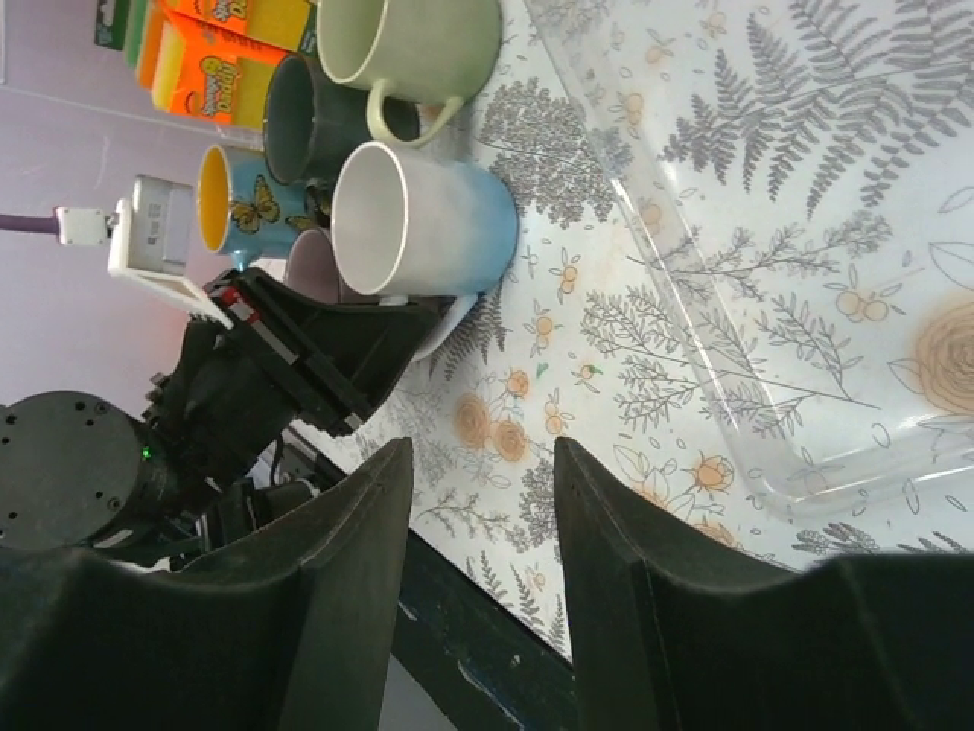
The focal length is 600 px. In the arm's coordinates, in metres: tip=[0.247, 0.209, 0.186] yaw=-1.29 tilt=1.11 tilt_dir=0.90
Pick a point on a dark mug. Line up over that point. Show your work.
Dark mug: at (315, 122)
Going straight down, the gripper lands at: (783, 401)
Offset right in the picture ≈ -0.266 m
Offset up in the picture ≈ 0.169 m
Picture right, in the arm's axes = (cos(yaw), sin(yaw)) = (cos(-1.29), sin(-1.29)) = (0.277, -0.961)
Picture up, in the arm's axes = (-sin(yaw), cos(yaw)) = (0.961, 0.277)
Move = offset right · picture right + offset up · picture up = -0.266 · (0.277, -0.961) + 0.169 · (0.961, 0.277) = (0.089, 0.302) m
Target = tip + move = (0.247, 0.209) + (0.089, 0.302) = (0.336, 0.511) m
Length of the move = √(0.089² + 0.302²) = 0.315 m
Already lined up (within 0.02 m)? 0.315 ≥ 0.02, so no
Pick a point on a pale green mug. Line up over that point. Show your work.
Pale green mug: at (423, 52)
Going straight down, the gripper lands at: (783, 401)
Offset right in the picture ≈ -0.186 m
Offset up in the picture ≈ 0.196 m
Picture right, in the arm's axes = (cos(yaw), sin(yaw)) = (cos(-1.29), sin(-1.29)) = (0.277, -0.961)
Picture up, in the arm's axes = (-sin(yaw), cos(yaw)) = (0.961, 0.277)
Move = offset right · picture right + offset up · picture up = -0.186 · (0.277, -0.961) + 0.196 · (0.961, 0.277) = (0.137, 0.233) m
Target = tip + move = (0.247, 0.209) + (0.137, 0.233) = (0.384, 0.442) m
Length of the move = √(0.137² + 0.233²) = 0.270 m
Already lined up (within 0.02 m)? 0.270 ≥ 0.02, so no
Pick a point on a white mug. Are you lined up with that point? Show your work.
White mug: at (423, 227)
Going straight down, the gripper lands at: (783, 401)
Offset right in the picture ≈ -0.158 m
Offset up in the picture ≈ 0.087 m
Picture right, in the arm's axes = (cos(yaw), sin(yaw)) = (cos(-1.29), sin(-1.29)) = (0.277, -0.961)
Picture up, in the arm's axes = (-sin(yaw), cos(yaw)) = (0.961, 0.277)
Move = offset right · picture right + offset up · picture up = -0.158 · (0.277, -0.961) + 0.087 · (0.961, 0.277) = (0.040, 0.176) m
Target = tip + move = (0.247, 0.209) + (0.040, 0.176) = (0.287, 0.385) m
Length of the move = √(0.040² + 0.176²) = 0.180 m
Lined up (within 0.02 m)? 0.180 ≥ 0.02, so no
